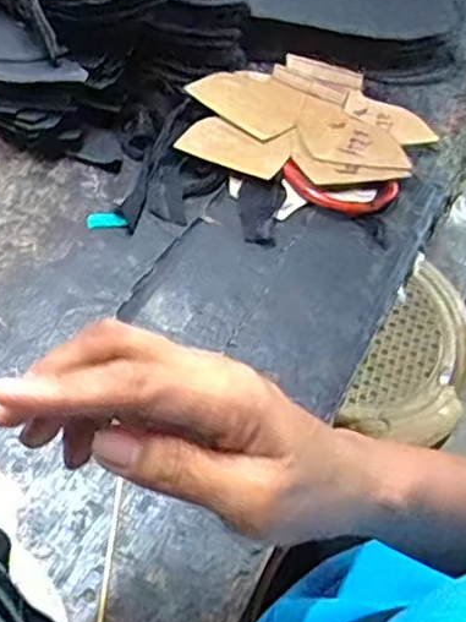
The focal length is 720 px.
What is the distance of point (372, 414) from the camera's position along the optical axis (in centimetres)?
82.6

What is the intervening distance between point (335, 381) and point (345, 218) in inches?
5.54

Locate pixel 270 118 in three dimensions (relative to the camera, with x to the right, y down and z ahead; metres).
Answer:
(0.031, -0.157, 0.577)

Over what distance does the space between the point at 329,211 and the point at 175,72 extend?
0.177m

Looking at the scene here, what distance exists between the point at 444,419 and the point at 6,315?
1.818 ft

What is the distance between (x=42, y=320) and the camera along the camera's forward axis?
1.511 feet

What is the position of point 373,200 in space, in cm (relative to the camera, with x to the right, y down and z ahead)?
(10.7, -8.6, 55.8)

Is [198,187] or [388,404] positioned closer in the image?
[198,187]

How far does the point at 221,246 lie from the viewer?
1.697ft

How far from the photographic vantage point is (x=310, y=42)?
0.635m

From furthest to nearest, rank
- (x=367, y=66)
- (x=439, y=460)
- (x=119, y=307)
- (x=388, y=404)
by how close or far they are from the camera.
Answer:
(x=388, y=404) > (x=367, y=66) > (x=119, y=307) > (x=439, y=460)

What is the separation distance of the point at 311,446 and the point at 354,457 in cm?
3.9

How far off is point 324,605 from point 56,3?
0.441 m

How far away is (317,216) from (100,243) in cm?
16.5

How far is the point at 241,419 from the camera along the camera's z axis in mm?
255

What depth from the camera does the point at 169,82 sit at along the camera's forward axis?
1.886ft

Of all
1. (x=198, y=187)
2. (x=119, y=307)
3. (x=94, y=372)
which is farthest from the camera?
(x=198, y=187)

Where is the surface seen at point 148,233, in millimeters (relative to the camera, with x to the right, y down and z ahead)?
(-61, -56, 513)

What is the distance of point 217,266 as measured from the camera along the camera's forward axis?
505mm

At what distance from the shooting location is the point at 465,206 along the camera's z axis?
128.0 cm

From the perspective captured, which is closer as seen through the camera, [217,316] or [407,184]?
[217,316]

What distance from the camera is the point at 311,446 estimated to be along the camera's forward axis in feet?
0.875

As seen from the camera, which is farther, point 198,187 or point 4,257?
point 198,187
